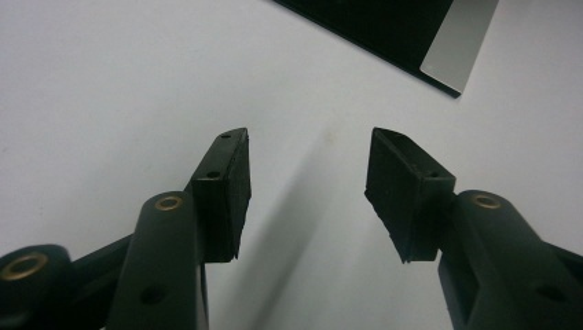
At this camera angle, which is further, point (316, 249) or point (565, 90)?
point (565, 90)

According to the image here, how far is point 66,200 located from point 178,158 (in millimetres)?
49

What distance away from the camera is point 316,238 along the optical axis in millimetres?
137

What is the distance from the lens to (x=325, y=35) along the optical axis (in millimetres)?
186

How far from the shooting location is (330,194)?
0.15 m

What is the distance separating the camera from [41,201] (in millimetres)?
127

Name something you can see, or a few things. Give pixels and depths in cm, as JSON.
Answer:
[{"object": "tray", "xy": [454, 47], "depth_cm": 19.6}]

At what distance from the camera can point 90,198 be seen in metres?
0.13

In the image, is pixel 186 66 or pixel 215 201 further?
pixel 186 66

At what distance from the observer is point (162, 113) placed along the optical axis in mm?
151

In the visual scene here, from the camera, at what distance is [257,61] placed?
0.17 m

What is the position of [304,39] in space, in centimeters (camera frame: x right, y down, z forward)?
(0.8, -7.7, 18.3)

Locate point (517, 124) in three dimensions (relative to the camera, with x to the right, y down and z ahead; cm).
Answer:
(13.7, -2.5, 17.9)

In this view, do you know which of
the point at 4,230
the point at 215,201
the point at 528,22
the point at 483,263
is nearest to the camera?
the point at 483,263

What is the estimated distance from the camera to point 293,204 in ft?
0.47

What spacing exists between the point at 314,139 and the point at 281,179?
2.9 centimetres

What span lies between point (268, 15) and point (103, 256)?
0.17 meters

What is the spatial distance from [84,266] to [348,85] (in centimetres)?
15.0
